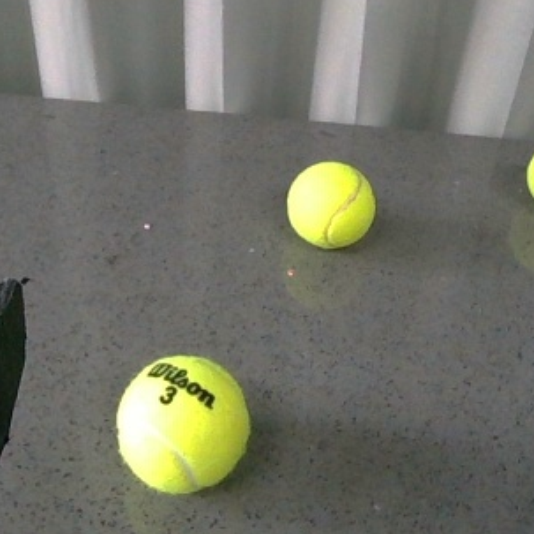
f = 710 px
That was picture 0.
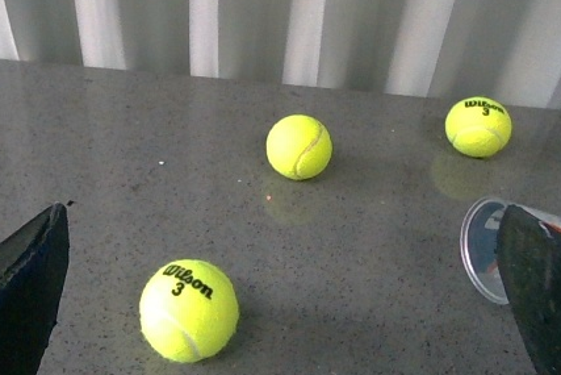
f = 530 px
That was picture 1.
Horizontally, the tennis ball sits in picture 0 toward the left.
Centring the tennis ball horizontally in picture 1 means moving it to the right.
